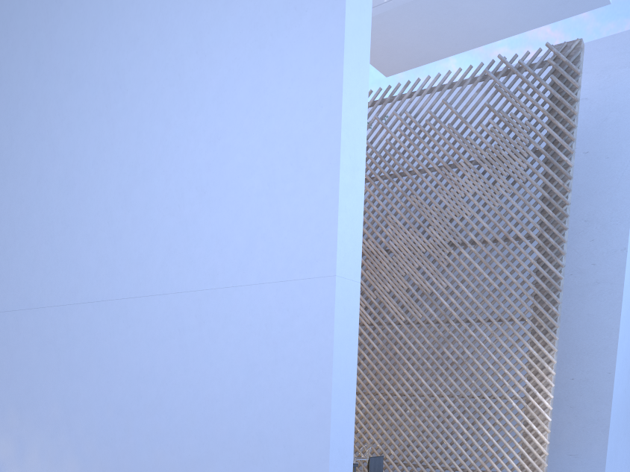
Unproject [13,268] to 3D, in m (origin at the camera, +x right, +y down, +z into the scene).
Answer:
(-2.13, 0.23, 4.63)

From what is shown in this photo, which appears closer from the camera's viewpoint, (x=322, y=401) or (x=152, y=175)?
(x=322, y=401)

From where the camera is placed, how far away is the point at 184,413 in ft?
10.8

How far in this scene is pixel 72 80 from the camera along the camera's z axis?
4382mm

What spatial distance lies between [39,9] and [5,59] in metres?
0.48

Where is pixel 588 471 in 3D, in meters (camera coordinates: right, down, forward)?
(3.03, 2.43, 6.31)

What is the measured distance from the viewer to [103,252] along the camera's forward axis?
3.96 m

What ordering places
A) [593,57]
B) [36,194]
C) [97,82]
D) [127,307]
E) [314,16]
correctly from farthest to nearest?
[593,57] > [36,194] > [97,82] > [127,307] > [314,16]

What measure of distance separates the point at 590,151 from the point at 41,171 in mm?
5481

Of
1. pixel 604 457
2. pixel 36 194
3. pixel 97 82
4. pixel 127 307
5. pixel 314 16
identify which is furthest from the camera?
pixel 604 457

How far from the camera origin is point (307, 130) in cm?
309

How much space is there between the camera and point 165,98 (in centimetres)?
377

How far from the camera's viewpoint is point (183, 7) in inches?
149

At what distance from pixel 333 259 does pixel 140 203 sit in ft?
4.68

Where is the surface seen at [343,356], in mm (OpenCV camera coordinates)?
(128, 513, 2810)

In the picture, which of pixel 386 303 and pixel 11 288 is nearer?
pixel 11 288

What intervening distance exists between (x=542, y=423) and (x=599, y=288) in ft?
5.82

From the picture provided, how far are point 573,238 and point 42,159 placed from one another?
17.4 feet

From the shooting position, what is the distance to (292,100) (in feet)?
10.4

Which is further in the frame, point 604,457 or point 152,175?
point 604,457

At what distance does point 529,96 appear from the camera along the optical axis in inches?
265

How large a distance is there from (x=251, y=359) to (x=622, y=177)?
541 centimetres

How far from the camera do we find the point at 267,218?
124 inches
